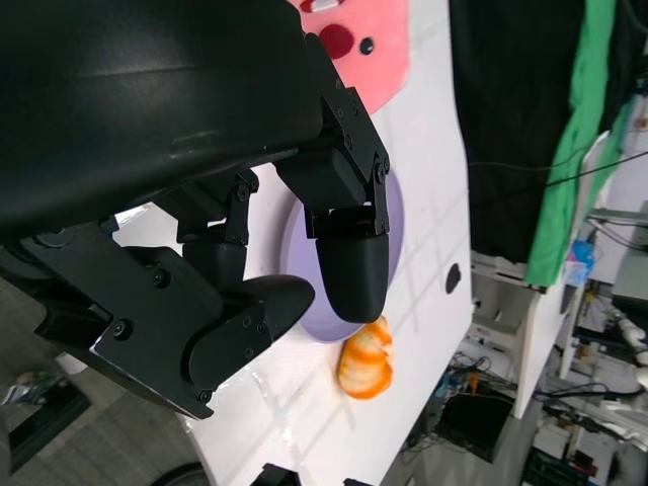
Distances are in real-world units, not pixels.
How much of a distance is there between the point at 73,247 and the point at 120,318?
0.63 inches

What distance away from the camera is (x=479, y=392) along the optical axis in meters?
2.913

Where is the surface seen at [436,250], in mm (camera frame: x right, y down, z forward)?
(175, 12, 656)

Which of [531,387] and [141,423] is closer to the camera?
[141,423]

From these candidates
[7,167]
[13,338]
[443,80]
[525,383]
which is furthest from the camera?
[525,383]

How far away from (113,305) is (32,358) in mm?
1027

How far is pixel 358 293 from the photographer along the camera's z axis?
0.141m

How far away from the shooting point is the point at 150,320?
3.16 inches

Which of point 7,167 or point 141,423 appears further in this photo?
point 141,423

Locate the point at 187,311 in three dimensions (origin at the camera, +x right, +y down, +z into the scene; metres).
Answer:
(-0.031, 0.015, 0.088)

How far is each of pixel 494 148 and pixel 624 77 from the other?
0.444 metres

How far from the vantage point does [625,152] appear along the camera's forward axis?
150.6 centimetres

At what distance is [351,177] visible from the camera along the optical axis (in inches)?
4.82

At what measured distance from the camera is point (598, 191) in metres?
1.303

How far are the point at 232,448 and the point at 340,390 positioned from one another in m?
0.172

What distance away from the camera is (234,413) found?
364mm

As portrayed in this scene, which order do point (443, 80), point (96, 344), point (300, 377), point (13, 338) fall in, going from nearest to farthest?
point (96, 344) < point (300, 377) < point (443, 80) < point (13, 338)

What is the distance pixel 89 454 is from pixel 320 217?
1176mm

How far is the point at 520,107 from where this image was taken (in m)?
0.814

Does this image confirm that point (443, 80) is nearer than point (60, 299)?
No

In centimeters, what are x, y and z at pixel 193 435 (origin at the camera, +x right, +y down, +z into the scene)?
(-11.3, 16.0, 33.0)

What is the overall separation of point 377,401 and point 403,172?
341 mm

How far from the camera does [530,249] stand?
1.014 meters
